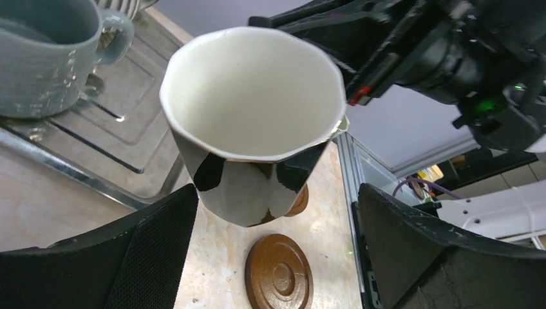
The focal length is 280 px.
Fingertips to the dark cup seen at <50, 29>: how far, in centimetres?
The fingertips are 25.6 cm from the dark cup seen at <50, 29>.
